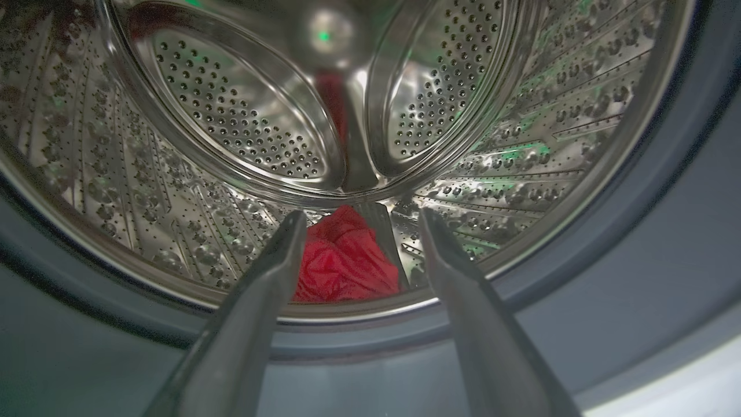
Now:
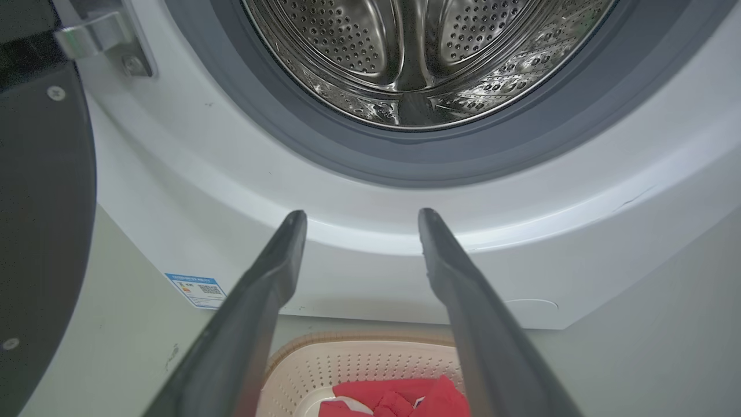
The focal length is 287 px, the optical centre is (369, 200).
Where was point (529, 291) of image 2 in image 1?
out of view
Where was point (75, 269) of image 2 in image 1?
out of view
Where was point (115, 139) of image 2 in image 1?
out of view
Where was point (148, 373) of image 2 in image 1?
out of view
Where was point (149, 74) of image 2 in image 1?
out of view
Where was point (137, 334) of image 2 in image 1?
out of view
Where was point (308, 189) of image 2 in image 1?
out of view
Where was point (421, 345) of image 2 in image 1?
out of view
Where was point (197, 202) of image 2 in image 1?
out of view
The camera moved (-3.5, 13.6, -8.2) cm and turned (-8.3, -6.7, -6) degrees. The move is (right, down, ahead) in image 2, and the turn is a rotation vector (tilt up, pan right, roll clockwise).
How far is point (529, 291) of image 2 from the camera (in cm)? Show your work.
In image 1: out of view, so can't triangulate
Estimated depth ≈ 35.6 cm
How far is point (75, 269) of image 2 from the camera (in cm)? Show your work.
In image 1: out of view, so can't triangulate
Estimated depth ≈ 18.4 cm
